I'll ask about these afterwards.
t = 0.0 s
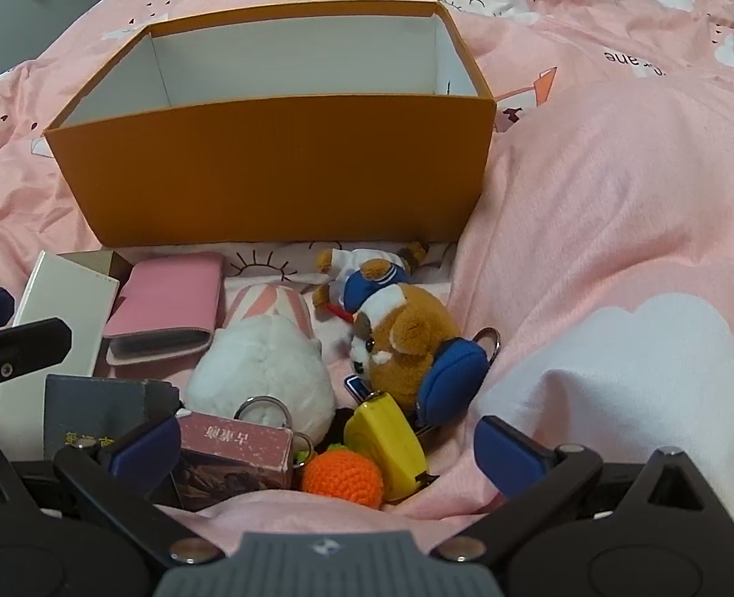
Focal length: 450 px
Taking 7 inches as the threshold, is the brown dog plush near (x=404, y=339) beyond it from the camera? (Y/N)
Y
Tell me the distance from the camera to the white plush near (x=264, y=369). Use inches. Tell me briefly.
9.0 inches, roughly.
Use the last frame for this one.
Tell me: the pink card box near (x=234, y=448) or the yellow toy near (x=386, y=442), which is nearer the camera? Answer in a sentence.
That would be the pink card box.
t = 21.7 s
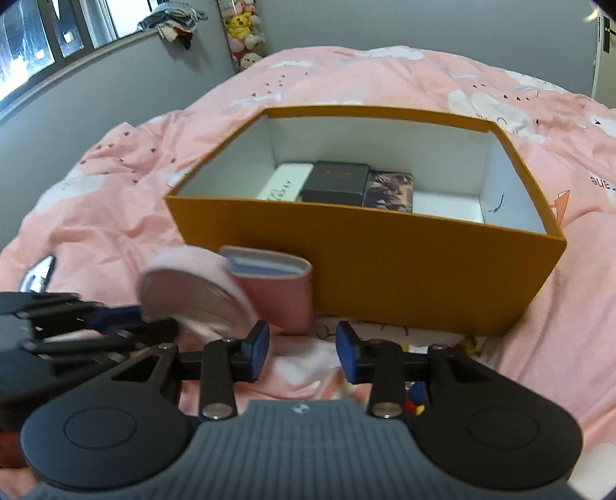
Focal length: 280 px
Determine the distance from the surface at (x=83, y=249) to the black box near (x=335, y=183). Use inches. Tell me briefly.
Best guess: 12.1 inches.
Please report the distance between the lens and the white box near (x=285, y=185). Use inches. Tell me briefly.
13.9 inches.
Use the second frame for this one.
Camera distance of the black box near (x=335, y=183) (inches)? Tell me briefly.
Somewhere near 13.1 inches.
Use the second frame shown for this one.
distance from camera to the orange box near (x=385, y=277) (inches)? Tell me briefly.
About 7.8 inches from the camera.
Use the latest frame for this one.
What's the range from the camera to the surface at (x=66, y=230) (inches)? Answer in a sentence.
It's 10.3 inches away.
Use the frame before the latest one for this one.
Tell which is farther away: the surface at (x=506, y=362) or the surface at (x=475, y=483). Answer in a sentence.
The surface at (x=506, y=362) is the farther one.
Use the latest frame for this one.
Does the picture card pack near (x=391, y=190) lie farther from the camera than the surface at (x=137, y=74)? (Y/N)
N
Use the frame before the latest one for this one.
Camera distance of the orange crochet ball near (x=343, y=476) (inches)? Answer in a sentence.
The orange crochet ball near (x=343, y=476) sits about 8.1 inches away.
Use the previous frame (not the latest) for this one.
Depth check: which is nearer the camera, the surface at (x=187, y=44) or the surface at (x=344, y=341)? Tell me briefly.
Closer: the surface at (x=344, y=341)
